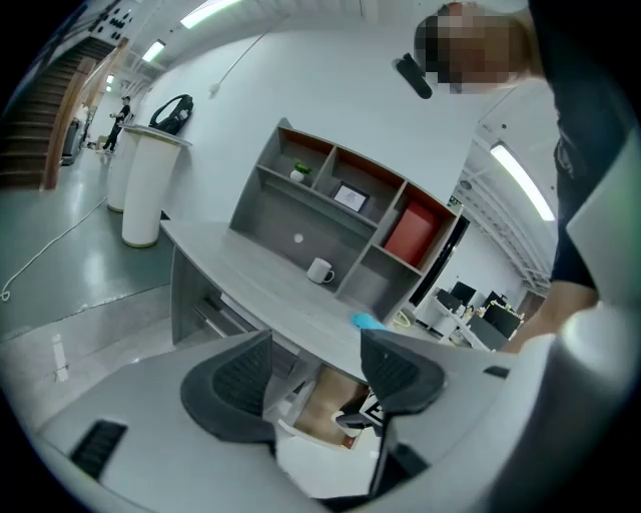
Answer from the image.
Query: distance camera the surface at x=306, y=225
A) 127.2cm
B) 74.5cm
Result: B)
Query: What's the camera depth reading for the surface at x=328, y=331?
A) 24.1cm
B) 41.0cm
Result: B)
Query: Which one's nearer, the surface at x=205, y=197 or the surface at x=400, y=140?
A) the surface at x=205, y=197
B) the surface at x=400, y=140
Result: B)
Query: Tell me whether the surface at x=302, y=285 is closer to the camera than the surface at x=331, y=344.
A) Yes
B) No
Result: B)
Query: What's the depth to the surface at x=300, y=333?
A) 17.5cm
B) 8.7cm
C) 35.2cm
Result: C)
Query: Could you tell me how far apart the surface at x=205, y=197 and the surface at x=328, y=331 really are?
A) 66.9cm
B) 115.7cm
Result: B)
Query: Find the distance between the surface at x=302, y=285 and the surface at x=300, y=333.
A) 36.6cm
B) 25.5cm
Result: B)
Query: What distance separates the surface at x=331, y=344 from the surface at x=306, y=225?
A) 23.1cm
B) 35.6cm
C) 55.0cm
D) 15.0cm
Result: C)
